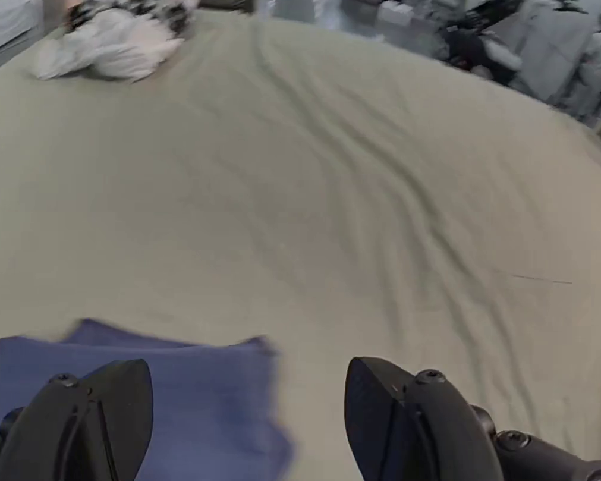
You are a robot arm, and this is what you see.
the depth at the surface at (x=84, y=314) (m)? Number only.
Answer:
0.28
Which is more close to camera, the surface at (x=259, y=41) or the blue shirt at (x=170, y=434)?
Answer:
blue shirt at (x=170, y=434)
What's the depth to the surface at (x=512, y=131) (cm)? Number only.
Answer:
73
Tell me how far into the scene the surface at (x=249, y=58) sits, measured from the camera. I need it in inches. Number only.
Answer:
27
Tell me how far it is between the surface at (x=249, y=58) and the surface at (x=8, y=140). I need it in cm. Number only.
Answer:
53
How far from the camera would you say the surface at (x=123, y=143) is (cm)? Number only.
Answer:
44
